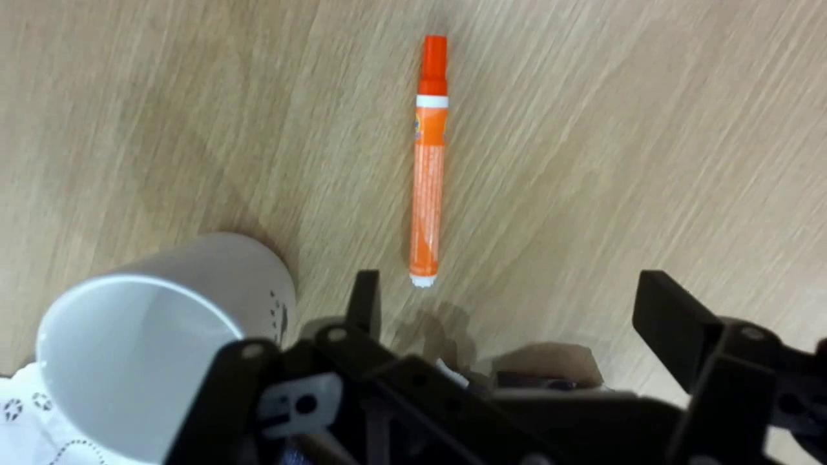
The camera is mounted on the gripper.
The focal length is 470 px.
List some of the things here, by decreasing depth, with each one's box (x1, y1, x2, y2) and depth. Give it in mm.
- white patterned cloth: [0, 364, 145, 465], 311 mm
- orange marker: [410, 36, 448, 287], 237 mm
- white mug: [36, 232, 295, 463], 233 mm

